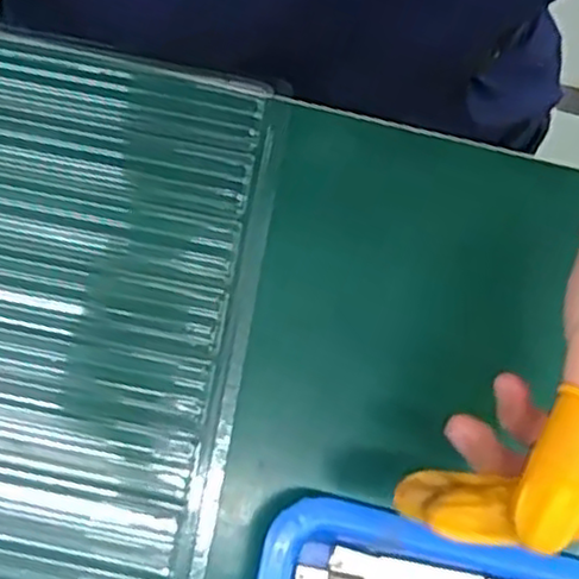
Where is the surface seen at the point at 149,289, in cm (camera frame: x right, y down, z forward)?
(-5.8, 0.0, 31.2)

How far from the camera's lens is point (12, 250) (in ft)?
1.013

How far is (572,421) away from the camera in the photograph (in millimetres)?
221

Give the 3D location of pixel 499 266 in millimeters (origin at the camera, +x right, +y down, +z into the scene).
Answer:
(87, -10, 360)

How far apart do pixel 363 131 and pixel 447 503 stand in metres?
0.167

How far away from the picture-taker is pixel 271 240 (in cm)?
32.4

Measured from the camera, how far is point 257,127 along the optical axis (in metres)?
0.321

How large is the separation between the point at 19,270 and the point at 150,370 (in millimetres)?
68

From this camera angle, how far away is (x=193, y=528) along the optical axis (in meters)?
0.292

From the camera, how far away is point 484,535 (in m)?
0.228

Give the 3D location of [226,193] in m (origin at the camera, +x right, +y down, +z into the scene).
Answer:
(-0.027, -0.039, 0.316)

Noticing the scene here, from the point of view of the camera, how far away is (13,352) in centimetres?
30.1

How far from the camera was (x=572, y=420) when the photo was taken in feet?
0.724

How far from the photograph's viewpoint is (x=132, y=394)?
0.302 m
